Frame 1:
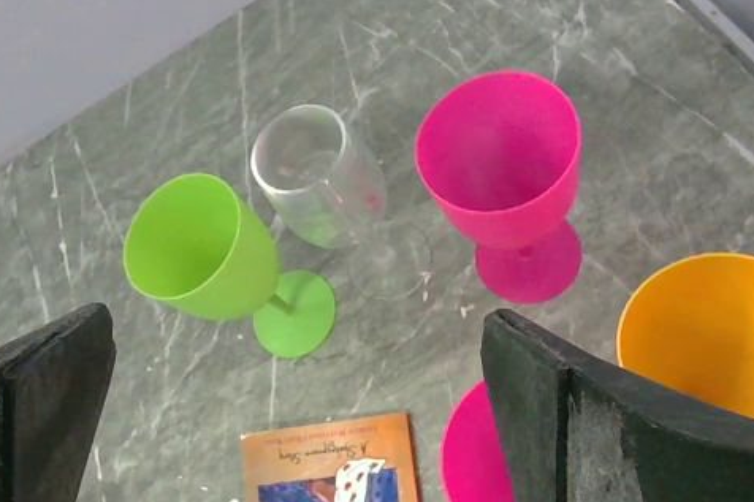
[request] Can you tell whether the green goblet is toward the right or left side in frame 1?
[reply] left
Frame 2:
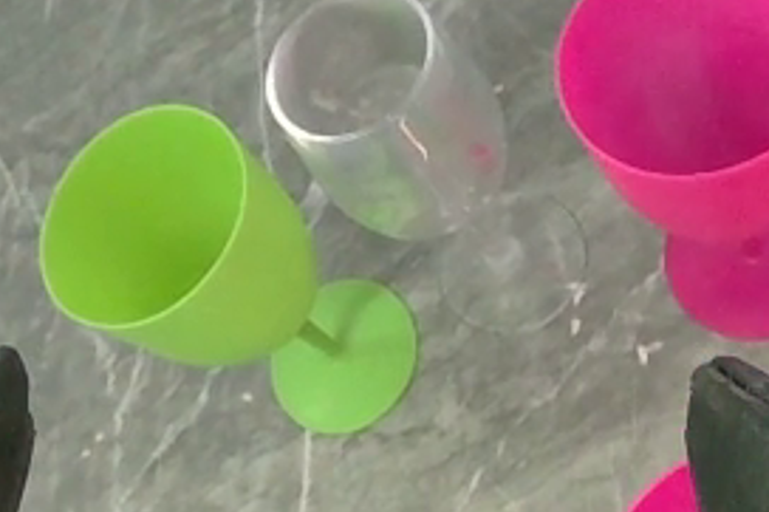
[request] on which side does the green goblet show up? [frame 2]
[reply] left
